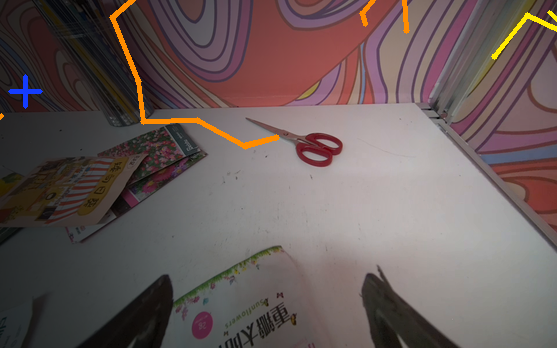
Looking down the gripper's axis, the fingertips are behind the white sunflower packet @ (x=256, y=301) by 3.4 cm.
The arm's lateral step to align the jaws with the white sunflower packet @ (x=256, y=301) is 1.1 cm left.
